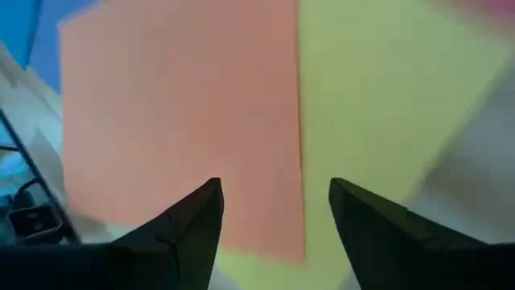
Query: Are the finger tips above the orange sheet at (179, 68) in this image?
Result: No.
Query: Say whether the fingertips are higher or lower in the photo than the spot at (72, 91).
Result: In the photo, the fingertips appear lower than the spot at (72, 91).
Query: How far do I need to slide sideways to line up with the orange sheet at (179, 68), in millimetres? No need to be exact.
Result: Something like 76 millimetres to the left.
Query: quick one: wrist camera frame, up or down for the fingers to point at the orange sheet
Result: In the picture, up.
